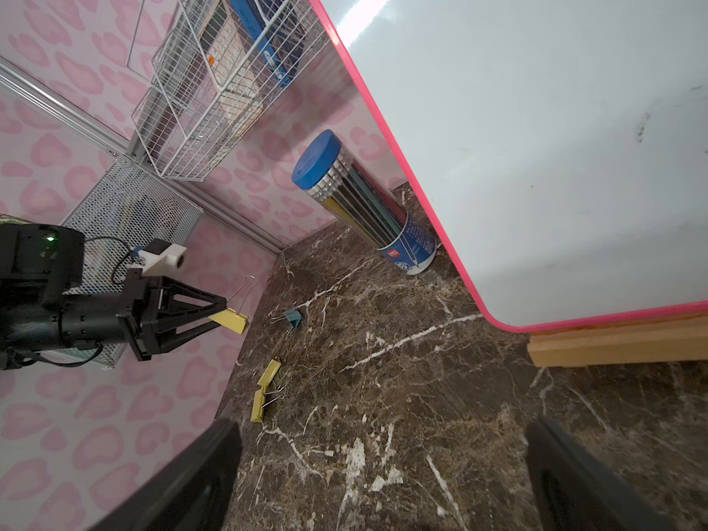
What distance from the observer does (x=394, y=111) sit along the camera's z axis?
186 millimetres

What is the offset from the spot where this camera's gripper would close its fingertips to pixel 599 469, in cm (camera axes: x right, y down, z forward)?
(5.1, -0.5, -2.8)

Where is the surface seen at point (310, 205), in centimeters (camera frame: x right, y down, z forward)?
(-10.3, -13.8, 74.8)

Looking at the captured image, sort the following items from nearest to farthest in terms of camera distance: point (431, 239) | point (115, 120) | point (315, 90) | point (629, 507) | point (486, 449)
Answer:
point (629, 507) → point (486, 449) → point (431, 239) → point (315, 90) → point (115, 120)

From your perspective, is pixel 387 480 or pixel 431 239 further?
pixel 431 239

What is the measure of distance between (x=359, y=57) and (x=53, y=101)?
78.1cm

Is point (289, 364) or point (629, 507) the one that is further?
point (289, 364)

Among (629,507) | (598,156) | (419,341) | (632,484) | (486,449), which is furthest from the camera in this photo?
(419,341)

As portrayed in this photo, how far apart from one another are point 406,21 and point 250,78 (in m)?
0.266

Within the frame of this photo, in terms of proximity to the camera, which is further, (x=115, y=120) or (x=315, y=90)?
(x=115, y=120)

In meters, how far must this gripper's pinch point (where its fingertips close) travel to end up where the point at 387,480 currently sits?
0.270

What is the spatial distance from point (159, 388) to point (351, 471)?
0.540 m

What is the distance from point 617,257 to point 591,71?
0.099 meters

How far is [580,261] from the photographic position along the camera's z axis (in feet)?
0.581

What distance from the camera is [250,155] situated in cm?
67.3

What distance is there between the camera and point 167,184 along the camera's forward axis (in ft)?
2.375

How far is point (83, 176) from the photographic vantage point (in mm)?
680

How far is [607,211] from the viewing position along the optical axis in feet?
0.512

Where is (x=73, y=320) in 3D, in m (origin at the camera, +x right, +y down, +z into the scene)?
(-0.301, 0.056, 0.347)

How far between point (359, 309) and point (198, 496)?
40.7cm

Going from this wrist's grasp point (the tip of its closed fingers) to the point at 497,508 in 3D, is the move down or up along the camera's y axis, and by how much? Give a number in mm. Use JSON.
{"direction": "down", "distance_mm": 131}

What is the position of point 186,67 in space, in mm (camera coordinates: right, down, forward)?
(-265, -296, 499)

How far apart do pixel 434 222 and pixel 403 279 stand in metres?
0.232

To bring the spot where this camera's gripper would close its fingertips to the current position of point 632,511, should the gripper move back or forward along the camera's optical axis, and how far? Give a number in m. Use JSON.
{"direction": "back", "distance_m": 0.040}

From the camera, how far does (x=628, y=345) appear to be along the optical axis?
0.169 metres

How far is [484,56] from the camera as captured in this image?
149 mm

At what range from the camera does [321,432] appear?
1.371ft
